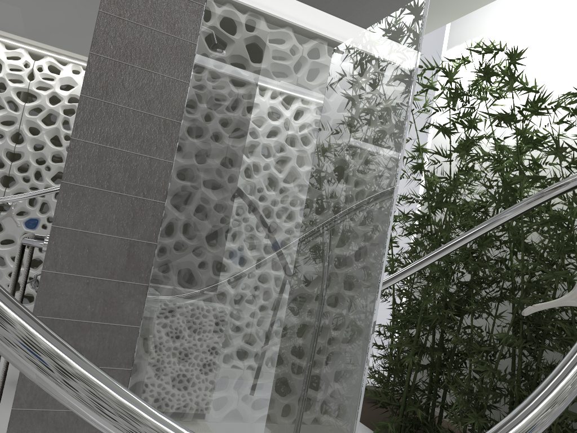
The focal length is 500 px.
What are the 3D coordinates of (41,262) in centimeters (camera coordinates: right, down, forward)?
(-330, 61, 667)

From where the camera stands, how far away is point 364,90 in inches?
75.6

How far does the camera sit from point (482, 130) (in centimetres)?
568

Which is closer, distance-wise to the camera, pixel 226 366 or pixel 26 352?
pixel 26 352

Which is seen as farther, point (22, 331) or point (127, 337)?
point (127, 337)

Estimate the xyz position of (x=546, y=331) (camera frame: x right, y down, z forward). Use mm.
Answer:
(2014, 900, 3904)

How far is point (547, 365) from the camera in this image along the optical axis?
419 cm

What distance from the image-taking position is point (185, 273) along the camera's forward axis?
164cm

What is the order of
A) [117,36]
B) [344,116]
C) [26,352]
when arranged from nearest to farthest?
[26,352] < [117,36] < [344,116]

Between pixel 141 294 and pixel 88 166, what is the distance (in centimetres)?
43

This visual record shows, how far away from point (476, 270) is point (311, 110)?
3.10 meters

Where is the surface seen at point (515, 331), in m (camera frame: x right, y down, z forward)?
(1.92, 0.97, 4.22)

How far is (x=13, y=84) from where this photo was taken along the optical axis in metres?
5.54

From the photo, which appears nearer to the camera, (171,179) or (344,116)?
(171,179)

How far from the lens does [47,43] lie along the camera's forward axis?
17.4 feet

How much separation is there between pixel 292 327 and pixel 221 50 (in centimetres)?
100

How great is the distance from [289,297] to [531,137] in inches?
122

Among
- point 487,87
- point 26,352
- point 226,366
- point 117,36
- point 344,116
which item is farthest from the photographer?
point 487,87

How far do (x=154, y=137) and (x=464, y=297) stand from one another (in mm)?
3795

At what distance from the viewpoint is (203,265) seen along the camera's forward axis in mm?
1660

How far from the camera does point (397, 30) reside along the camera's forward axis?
78.0 inches

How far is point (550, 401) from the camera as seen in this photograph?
0.94m

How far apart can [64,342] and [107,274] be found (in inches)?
36.7
